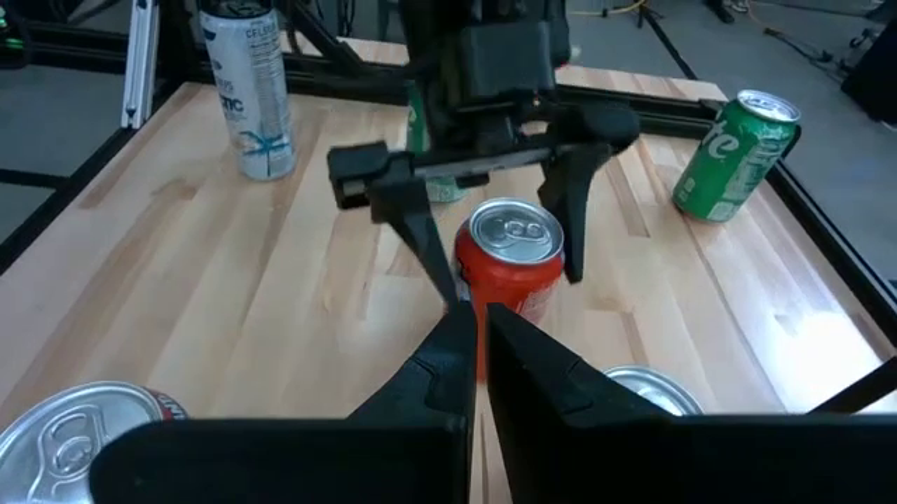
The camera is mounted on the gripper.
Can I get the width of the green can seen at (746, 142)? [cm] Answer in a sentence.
The true width of the green can seen at (746, 142) is 6.5 centimetres.
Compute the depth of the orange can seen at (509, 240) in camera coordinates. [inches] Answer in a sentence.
From the viewpoint of this photo, the orange can seen at (509, 240) is 10.0 inches away.
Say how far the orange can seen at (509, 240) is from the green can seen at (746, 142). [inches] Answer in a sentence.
The vector from the orange can seen at (509, 240) to the green can seen at (746, 142) has a length of 11.8 inches.
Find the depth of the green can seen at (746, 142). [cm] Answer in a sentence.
The estimated depth of the green can seen at (746, 142) from the camera is 41.0 centimetres.
